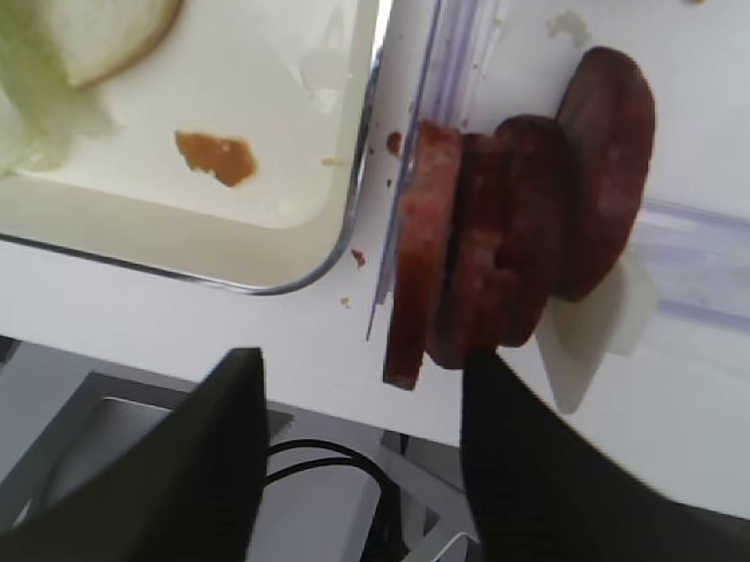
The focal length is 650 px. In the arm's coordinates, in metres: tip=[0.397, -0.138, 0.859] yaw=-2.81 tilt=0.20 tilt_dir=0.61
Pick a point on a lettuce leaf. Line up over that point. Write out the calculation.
Lettuce leaf: at (8, 76)
Spot straight below the gripper: (381, 342)
Error right in the picture ~ -0.109 m
Error up in the picture ~ 0.041 m
Picture right, in the arm's axes = (cos(yaw), sin(yaw)) = (cos(-2.81), sin(-2.81)) = (-0.946, -0.326)
Picture up, in the arm's axes = (-sin(yaw), cos(yaw)) = (0.326, -0.946)
Move = error right * picture right + error up * picture up = -0.109 * (-0.946, -0.326) + 0.041 * (0.326, -0.946) = (0.116, -0.003) m
Target = tip + move = (0.397, -0.138) + (0.116, -0.003) = (0.513, -0.141) m
Length of the move = sqrt(0.116**2 + (-0.003)**2) = 0.116 m
Lined up before the move (within 0.02 m)? 0.116 >= 0.02, so no
